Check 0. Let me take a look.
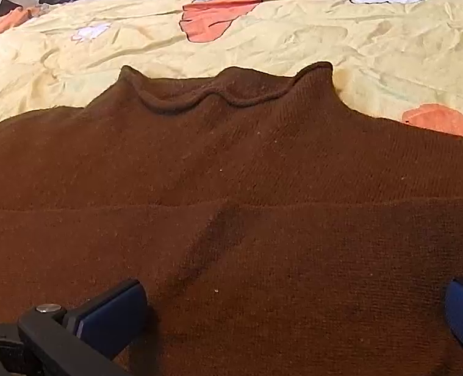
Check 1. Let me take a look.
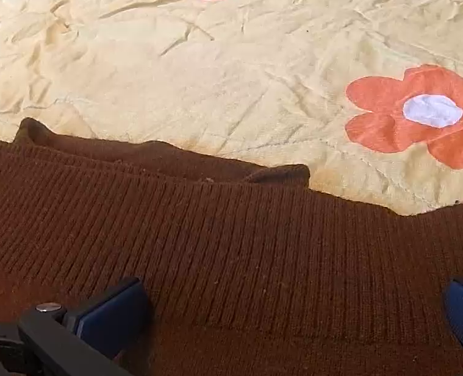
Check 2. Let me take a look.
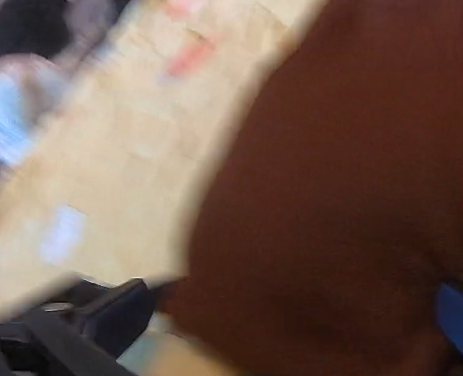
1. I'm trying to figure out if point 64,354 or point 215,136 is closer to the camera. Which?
Point 64,354.
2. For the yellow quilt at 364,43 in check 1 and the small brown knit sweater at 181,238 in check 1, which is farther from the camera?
The yellow quilt.
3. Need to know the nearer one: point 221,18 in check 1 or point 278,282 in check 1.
Point 278,282 in check 1.
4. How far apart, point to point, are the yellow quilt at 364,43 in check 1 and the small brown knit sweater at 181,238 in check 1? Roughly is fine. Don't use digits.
Twenty centimetres.
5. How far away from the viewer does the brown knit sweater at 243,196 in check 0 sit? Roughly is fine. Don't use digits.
Twenty centimetres.
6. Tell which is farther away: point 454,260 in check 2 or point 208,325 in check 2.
Point 208,325 in check 2.
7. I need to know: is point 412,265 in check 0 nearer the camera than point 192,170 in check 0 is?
Yes.
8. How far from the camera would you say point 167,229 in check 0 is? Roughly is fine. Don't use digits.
Twenty centimetres.
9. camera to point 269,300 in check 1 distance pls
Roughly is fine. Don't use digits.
Fourteen centimetres.
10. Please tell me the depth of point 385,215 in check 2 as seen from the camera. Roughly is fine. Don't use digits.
Seventeen centimetres.
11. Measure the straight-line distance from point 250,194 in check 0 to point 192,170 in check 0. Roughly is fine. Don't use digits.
Four centimetres.
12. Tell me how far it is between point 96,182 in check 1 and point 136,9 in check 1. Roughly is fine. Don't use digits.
Twenty-seven centimetres.
